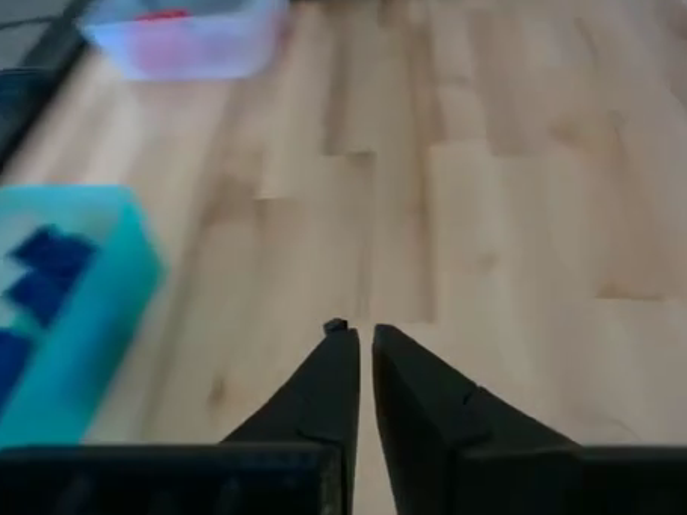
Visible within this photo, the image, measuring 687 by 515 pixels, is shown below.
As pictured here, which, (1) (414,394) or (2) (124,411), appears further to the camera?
(2) (124,411)

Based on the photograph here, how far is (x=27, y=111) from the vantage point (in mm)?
495

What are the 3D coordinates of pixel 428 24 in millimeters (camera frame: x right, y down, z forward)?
(82, -226, 478)

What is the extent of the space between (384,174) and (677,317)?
201 millimetres

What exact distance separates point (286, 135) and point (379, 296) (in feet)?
0.603

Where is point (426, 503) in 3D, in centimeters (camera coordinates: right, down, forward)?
(1.1, 3.4, 6.8)

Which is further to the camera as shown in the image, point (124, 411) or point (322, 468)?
point (124, 411)

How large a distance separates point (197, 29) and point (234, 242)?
0.231 m

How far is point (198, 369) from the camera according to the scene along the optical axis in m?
0.294

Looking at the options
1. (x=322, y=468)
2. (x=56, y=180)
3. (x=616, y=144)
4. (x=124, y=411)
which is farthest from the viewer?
(x=56, y=180)

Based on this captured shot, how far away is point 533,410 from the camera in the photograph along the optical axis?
24.9cm

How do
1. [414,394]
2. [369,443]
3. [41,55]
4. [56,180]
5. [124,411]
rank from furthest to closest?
[41,55] → [56,180] → [124,411] → [369,443] → [414,394]

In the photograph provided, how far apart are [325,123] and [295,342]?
205 millimetres

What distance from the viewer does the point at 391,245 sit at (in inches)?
12.84

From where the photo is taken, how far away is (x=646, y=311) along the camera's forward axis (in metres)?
0.269

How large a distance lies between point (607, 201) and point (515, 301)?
0.317ft

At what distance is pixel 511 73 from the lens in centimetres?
41.1

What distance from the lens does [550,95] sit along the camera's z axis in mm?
386

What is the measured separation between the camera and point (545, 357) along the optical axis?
0.865 feet

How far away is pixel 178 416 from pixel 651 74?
41.5 cm

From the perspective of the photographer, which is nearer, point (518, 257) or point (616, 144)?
point (518, 257)

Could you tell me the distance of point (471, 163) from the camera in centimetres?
35.7

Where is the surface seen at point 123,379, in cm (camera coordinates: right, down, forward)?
(-13.8, 7.6, 29.8)
